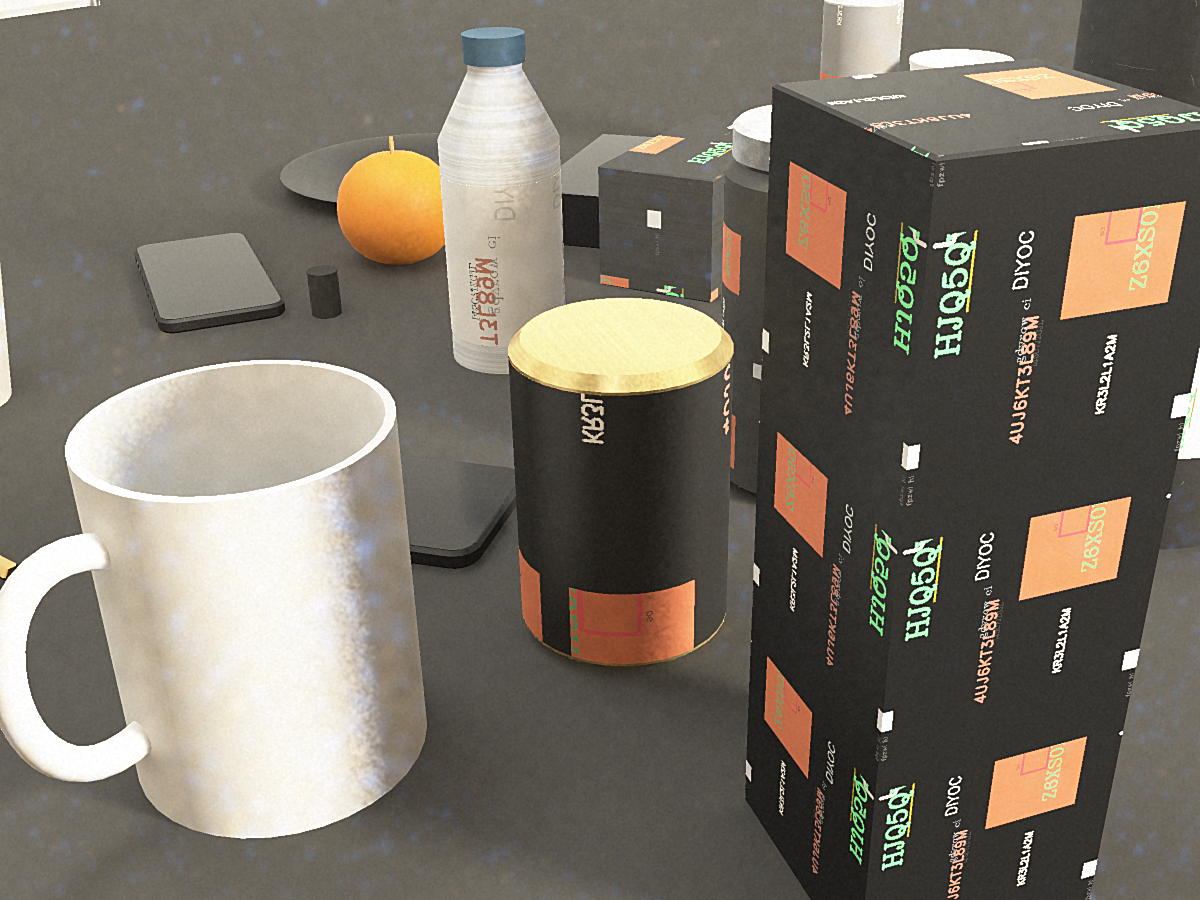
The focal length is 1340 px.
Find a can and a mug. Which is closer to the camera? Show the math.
Can: at (622, 478), depth ≈ 42.1 cm
Mug: at (238, 597), depth ≈ 35.3 cm
Depths: 35.3 < 42.1
Answer: mug
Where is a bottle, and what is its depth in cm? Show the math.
Location: (499, 201)
Edges: (494, 27), (507, 373)
Apparent size = √((507 - 494)² + (373 - 27)²) = 346 px
Actual size ≈ 16.8 cm
Distance = focal length · actual size / apparent size = 1340 · 16.8 / 346 = 65.1 cm
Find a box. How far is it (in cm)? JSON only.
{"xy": [667, 211], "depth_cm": 75.4}
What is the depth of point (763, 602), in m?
0.361
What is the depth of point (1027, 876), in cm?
34.8
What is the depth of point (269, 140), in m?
1.119
